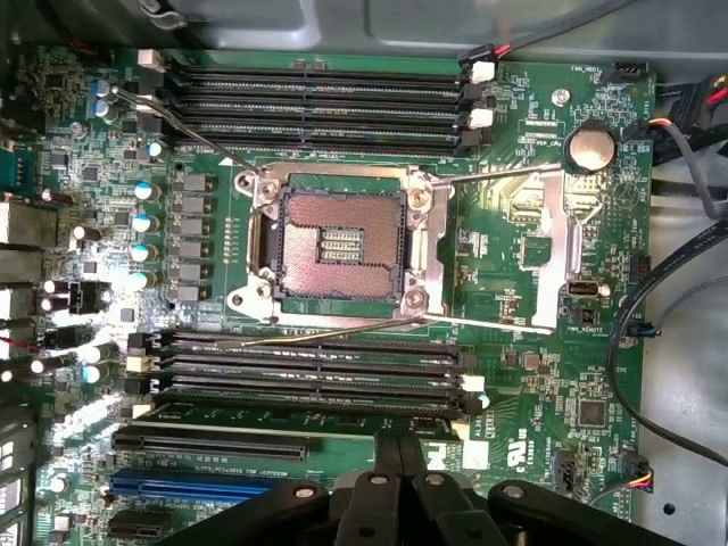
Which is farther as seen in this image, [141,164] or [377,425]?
[141,164]

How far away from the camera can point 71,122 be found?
0.708ft

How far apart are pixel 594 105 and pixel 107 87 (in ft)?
0.748

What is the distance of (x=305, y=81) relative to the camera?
210 mm

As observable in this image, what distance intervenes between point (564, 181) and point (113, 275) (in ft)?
0.668

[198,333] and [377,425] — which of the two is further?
[198,333]

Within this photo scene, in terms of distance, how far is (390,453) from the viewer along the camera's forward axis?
0.126m

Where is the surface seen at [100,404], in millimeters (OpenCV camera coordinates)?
(-127, 61, 215)

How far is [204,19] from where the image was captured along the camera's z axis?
0.198 meters

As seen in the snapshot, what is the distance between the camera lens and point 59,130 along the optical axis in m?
0.216

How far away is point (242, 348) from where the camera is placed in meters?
0.212

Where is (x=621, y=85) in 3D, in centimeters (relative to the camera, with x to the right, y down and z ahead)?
(12.1, -9.0, 20.8)

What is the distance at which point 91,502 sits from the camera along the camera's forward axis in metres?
0.215

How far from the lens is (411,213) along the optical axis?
209 millimetres

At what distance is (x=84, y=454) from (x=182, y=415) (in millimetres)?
68

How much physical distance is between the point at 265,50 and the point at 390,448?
0.614 ft

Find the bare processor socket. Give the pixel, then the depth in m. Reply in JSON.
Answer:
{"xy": [339, 243], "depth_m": 0.210}
